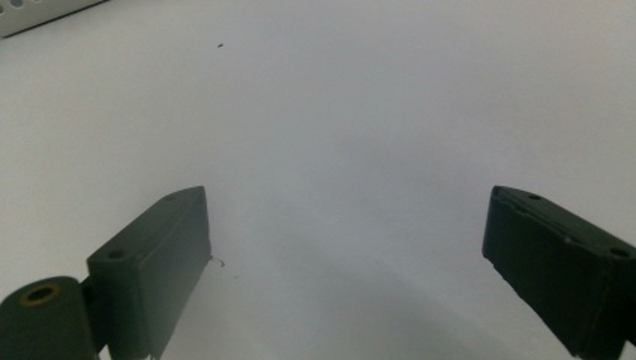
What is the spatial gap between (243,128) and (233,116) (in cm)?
1.4

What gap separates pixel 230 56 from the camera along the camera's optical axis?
25.2 centimetres

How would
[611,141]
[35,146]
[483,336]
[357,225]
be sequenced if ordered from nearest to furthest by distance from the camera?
[483,336] → [357,225] → [611,141] → [35,146]

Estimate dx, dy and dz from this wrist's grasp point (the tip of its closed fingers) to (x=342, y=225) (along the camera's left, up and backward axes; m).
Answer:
(-0.003, -0.016, -0.045)

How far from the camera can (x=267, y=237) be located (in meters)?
0.156

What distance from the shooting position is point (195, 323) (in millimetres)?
134

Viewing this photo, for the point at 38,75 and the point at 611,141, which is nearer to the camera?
the point at 611,141

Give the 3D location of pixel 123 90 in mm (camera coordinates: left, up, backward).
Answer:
(139, 64, -233)

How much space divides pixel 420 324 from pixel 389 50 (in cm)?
19.3

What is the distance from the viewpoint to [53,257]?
15.7 centimetres

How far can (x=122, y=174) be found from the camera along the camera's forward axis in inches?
7.29

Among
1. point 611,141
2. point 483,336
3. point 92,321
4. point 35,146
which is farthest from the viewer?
point 35,146

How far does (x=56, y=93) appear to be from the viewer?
23.6 centimetres

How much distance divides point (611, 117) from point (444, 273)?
0.148 m

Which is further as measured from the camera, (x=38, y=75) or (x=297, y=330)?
(x=38, y=75)

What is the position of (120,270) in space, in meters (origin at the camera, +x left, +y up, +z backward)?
(0.036, -0.017, -0.059)

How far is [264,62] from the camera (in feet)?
0.803

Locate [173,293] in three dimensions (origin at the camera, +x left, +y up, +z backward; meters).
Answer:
(0.033, -0.026, -0.074)

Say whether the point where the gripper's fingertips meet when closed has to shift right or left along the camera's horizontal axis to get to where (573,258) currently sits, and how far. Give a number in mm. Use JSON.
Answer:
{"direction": "right", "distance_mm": 44}

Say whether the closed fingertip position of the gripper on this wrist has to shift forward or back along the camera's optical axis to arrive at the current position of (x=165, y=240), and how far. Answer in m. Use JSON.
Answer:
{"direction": "back", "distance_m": 0.042}

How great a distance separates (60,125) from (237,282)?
17.4 centimetres

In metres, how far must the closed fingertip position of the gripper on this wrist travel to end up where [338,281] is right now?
0.047

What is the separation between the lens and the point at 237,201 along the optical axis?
169mm

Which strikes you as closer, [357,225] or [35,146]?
[357,225]

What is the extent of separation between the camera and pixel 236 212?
16.5 centimetres

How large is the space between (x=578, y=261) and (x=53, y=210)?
0.730 feet

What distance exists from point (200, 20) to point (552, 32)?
29.0cm
